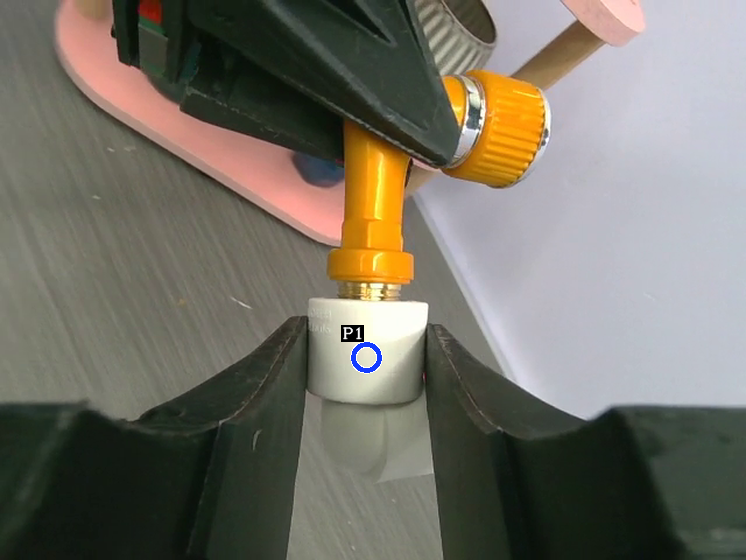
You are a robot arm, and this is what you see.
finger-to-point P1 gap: 20 mm.
